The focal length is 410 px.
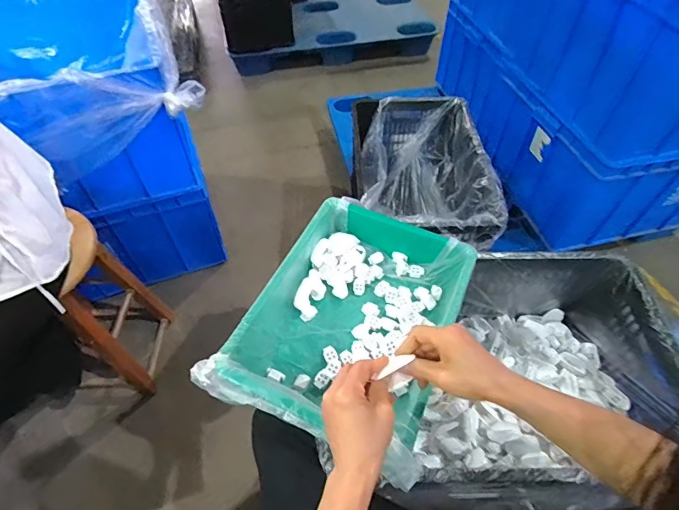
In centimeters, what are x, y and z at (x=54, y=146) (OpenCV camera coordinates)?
(-64.1, -24.5, 92.4)

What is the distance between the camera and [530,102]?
1.27m

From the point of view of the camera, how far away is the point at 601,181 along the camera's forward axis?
3.836 feet

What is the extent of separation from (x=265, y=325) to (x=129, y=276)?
0.65 meters

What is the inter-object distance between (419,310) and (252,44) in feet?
6.14

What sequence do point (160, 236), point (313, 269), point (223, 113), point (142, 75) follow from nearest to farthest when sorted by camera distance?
1. point (313, 269)
2. point (142, 75)
3. point (160, 236)
4. point (223, 113)

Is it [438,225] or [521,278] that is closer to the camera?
[521,278]

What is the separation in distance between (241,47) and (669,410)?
2.15 meters

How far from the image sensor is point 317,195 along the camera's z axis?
166.4 centimetres

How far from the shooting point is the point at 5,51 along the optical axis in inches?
45.04

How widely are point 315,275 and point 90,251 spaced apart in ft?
1.76

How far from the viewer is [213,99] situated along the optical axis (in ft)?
6.70

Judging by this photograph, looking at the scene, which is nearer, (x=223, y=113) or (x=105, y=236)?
(x=105, y=236)

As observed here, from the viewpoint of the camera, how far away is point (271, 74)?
6.717 ft

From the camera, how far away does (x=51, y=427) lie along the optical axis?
1.13m

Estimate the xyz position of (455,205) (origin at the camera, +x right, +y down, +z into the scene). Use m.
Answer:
(0.365, -0.155, 1.276)

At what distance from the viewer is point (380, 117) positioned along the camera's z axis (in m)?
1.32

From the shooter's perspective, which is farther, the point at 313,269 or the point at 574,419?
the point at 313,269

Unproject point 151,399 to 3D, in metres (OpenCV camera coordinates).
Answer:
(-0.539, 0.412, 1.185)

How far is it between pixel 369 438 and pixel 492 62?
1.48 metres

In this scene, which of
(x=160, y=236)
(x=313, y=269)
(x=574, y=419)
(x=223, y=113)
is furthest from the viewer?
(x=223, y=113)

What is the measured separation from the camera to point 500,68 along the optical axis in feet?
4.69

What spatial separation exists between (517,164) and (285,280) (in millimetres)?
1119
